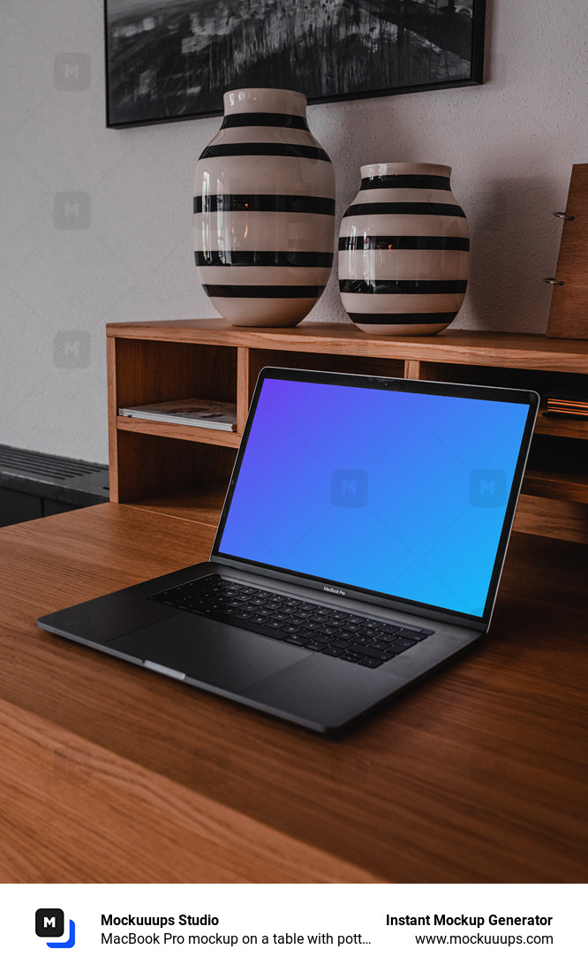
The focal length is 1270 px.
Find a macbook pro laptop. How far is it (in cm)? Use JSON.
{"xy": [334, 546], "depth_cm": 127.3}
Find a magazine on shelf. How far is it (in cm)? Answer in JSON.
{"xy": [188, 413], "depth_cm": 162.9}
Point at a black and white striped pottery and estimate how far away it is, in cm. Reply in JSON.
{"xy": [263, 210], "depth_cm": 150.5}
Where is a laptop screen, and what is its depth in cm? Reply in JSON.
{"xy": [376, 486], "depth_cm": 127.0}
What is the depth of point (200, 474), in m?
1.816
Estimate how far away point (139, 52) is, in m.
1.951
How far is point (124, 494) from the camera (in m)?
1.700
